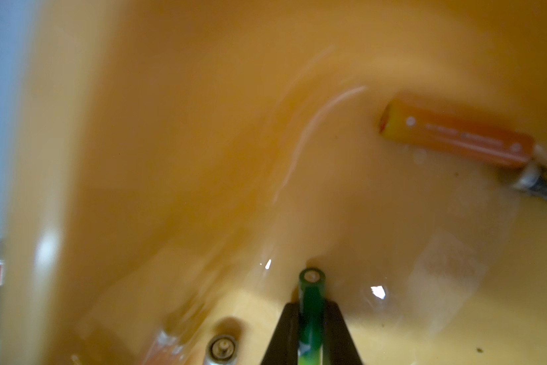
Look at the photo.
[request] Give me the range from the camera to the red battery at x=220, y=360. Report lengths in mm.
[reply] 90 mm
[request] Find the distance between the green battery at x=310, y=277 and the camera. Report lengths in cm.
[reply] 9 cm
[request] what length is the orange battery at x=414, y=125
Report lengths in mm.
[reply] 47 mm
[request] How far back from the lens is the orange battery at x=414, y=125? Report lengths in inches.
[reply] 3 in
